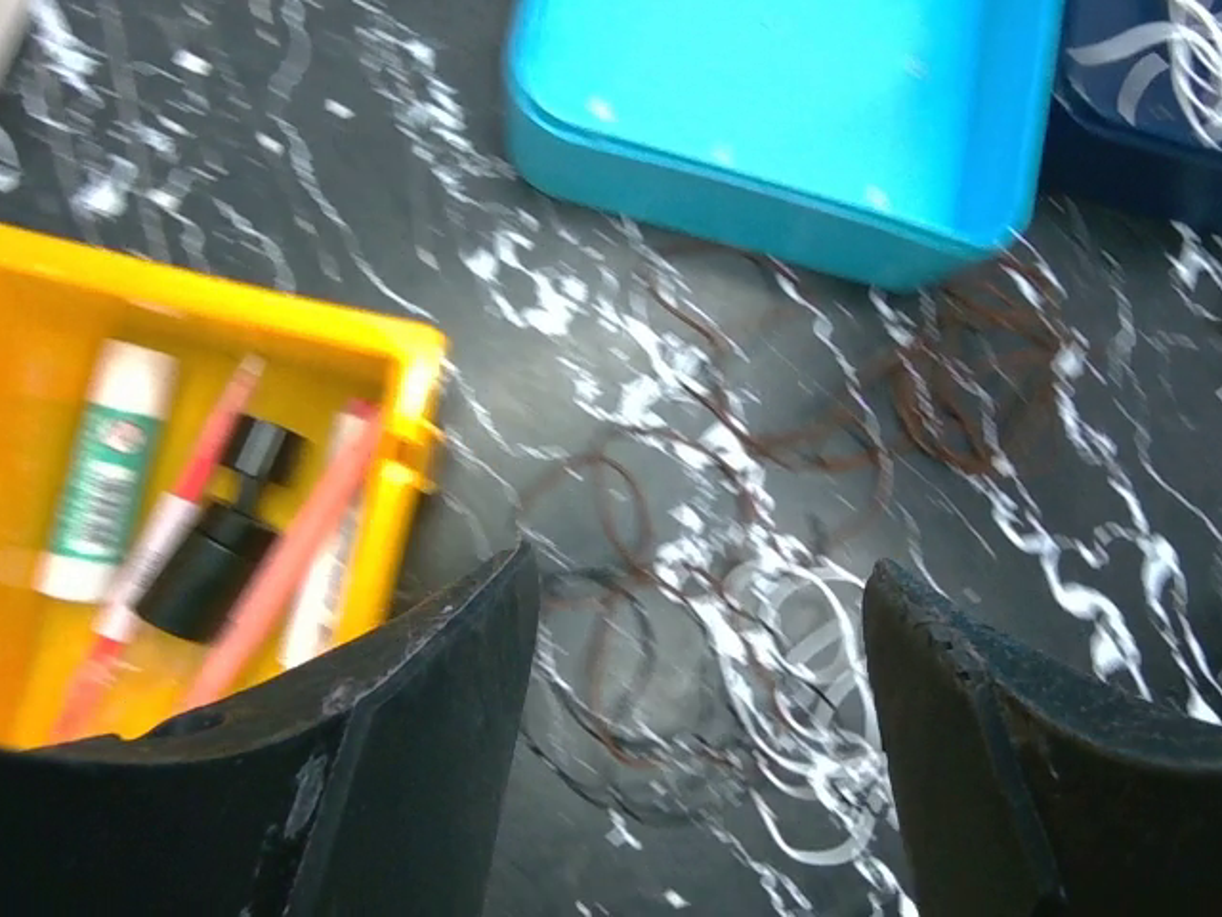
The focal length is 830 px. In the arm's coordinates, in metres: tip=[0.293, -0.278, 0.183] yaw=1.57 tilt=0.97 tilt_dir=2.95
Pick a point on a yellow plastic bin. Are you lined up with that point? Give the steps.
Yellow plastic bin: pixel (27, 295)
Going straight down, the gripper lands at: (583, 542)
Offset right in the image ~ -0.153 m
Offset up in the image ~ 0.066 m
Image right, in the arm's axes = (cos(yaw), sin(yaw)) = (cos(1.57), sin(1.57)) = (0.001, 1.000)
Image up, in the arm's axes = (-sin(yaw), cos(yaw)) = (-1.000, 0.001)
Move = offset right * image right + offset up * image up = -0.153 * (0.001, 1.000) + 0.066 * (-1.000, 0.001) = (-0.066, -0.153) m
New position = tip + move = (0.293, -0.278) + (-0.066, -0.153) = (0.227, -0.431) m
Length of the move = sqrt((-0.066)**2 + (-0.153)**2) = 0.167 m
Lined up (within 0.02 m)? 0.167 >= 0.02, so no
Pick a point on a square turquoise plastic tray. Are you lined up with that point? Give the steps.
Square turquoise plastic tray: pixel (808, 132)
Going straight down, the gripper lands at: (583, 542)
Offset right in the image ~ 0.089 m
Offset up in the image ~ 0.165 m
Image right, in the arm's axes = (cos(yaw), sin(yaw)) = (cos(1.57), sin(1.57)) = (0.001, 1.000)
Image up, in the arm's axes = (-sin(yaw), cos(yaw)) = (-1.000, 0.001)
Move = offset right * image right + offset up * image up = 0.089 * (0.001, 1.000) + 0.165 * (-1.000, 0.001) = (-0.165, 0.089) m
New position = tip + move = (0.293, -0.278) + (-0.165, 0.089) = (0.128, -0.189) m
Length of the move = sqrt((-0.165)**2 + 0.089**2) = 0.187 m
Lined up (within 0.02 m)? 0.187 >= 0.02, so no
